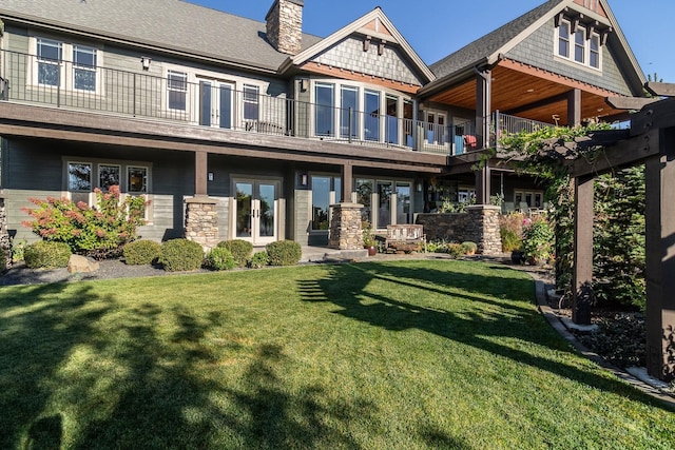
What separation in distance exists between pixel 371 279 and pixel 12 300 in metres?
6.04

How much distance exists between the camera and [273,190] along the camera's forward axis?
13.3 metres

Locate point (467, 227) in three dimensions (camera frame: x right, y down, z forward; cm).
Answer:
(478, 8, 1268)

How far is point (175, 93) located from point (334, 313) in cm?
1033

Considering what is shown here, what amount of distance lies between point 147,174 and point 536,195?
19180mm

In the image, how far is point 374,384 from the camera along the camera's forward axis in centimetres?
295

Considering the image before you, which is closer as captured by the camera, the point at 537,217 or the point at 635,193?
the point at 635,193

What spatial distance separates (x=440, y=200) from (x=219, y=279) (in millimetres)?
11694

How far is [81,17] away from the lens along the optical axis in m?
10.9

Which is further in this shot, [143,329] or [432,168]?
[432,168]

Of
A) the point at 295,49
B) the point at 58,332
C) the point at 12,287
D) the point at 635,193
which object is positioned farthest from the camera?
the point at 295,49

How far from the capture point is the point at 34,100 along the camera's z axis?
9.91m

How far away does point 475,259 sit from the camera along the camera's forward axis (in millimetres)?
10836

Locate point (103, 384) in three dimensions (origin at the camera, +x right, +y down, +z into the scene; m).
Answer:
(-1.93, 1.32, 2.86)

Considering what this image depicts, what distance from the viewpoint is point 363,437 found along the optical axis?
2283 mm

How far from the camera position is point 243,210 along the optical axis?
41.9 feet

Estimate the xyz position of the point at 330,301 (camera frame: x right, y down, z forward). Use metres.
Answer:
(-0.11, 1.24, 5.58)

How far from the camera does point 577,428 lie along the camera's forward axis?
2.41 m

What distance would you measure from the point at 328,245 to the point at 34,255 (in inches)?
328

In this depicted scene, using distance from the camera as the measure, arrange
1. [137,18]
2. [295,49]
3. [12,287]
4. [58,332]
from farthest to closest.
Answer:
[295,49] > [137,18] > [12,287] > [58,332]

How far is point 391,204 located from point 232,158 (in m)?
6.84

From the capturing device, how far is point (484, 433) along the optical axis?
233cm

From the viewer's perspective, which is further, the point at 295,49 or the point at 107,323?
the point at 295,49
